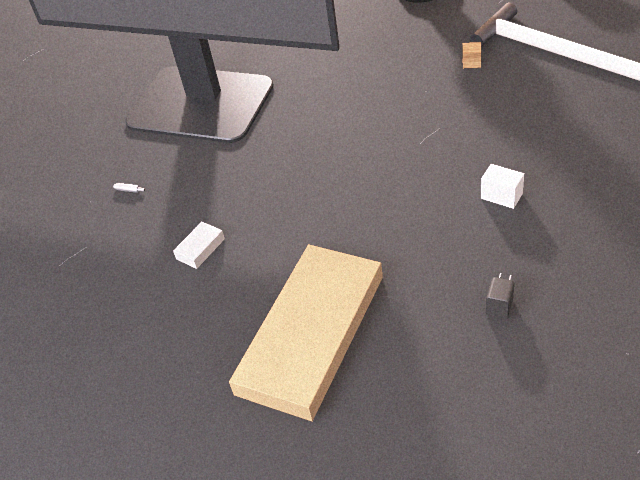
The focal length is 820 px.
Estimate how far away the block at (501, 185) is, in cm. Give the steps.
Physical size ≈ 6.0 cm
Endpoints: (481, 179), (522, 192)
Apparent size = √((522 − 481)² + (192 − 179)²) = 43 px
Distance from the camera = focal length × physical size / apparent size = 820 × 6.0 / 43 = 114.4 cm
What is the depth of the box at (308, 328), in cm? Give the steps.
Physical size ≈ 11.0 cm
Endpoints: (270, 310), (347, 348)
Apparent size = √((347 − 270)² + (348 − 310)²) = 86 px
Distance from the camera = focal length × physical size / apparent size = 820 × 11.0 / 86 = 104.9 cm
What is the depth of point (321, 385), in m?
0.961
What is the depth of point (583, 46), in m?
1.333
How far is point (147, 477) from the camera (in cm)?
93.9
